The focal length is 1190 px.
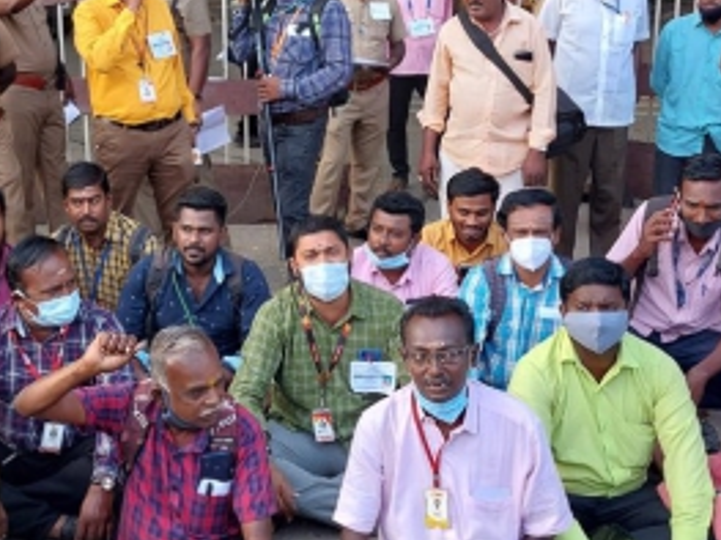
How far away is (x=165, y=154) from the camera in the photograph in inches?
229

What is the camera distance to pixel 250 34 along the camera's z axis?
20.7 feet

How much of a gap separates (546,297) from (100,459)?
5.55ft

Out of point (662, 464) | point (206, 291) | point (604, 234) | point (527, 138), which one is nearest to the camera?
point (662, 464)

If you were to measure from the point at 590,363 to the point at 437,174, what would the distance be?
2.35 meters

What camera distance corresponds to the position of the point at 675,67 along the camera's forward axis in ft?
20.1

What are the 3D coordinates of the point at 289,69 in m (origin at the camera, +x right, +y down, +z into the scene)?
(-0.36, -1.02, 5.97)

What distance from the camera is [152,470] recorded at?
11.3 feet

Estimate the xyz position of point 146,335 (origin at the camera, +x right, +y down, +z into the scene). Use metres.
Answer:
(-0.82, 0.25, 4.57)

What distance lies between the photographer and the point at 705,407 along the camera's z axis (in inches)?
194

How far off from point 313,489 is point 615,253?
5.12ft

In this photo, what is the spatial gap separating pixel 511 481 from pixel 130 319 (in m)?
1.78

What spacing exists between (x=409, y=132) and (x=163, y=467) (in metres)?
6.78

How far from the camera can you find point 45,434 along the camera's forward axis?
159 inches

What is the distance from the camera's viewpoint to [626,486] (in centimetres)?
386

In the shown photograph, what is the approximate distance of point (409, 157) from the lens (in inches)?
364

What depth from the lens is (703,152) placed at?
20.4 ft

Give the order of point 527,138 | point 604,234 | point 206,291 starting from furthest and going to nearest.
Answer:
point 604,234 > point 527,138 > point 206,291

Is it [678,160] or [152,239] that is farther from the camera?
[678,160]

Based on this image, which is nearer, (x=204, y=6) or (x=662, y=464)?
(x=662, y=464)

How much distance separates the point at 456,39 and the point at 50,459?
105 inches

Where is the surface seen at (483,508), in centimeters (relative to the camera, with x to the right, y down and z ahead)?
(33, 63, 329)

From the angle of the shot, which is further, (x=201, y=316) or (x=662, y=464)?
(x=201, y=316)
